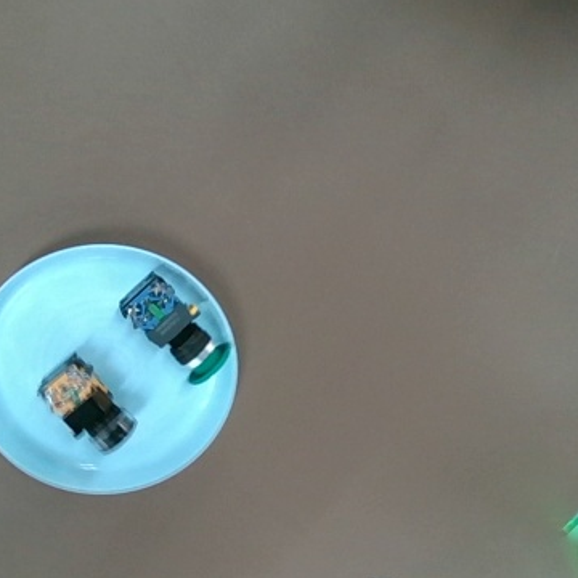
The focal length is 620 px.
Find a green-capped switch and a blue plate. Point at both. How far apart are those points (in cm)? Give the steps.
Green-capped switch: pixel (175, 331), depth ≈ 42.0 cm
Blue plate: pixel (15, 371), depth ≈ 44.0 cm
Difference across the image ≈ 11.9 cm
Depth difference = 44.0 - 42.0 = 2.0 cm
Straight-line distance = √(difference across the image² + depth difference²) = √(11.9² + 2.0²) = 12.1 cm
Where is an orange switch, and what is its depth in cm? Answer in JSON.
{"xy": [89, 407], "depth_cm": 42.7}
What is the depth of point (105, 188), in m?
0.41
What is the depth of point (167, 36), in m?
0.39
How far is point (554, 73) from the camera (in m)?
0.44
